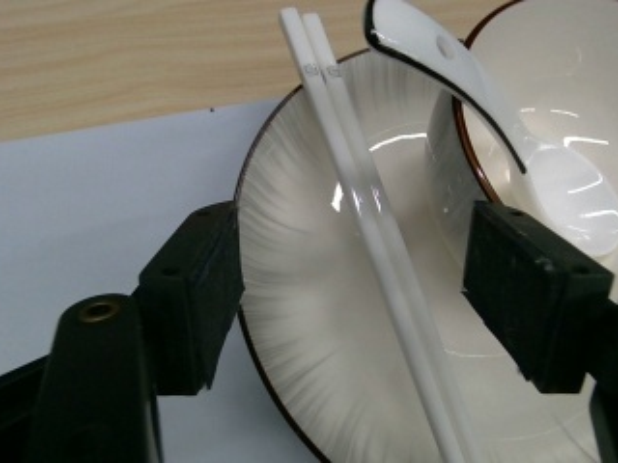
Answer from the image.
Depth estimate for the plate at 304,319, please. [cm] Digits only.
Answer: 14.6
Looking at this photo, would you say the point at 22,224 is nearer to the camera than the point at 306,429?
Answer: no
Estimate how far from the lens the point at 489,269 is. [cm] Digits only.
Answer: 8.8
Compare the depth of the point at 82,105 and the point at 331,74. Which is farther?
Answer: point at 82,105
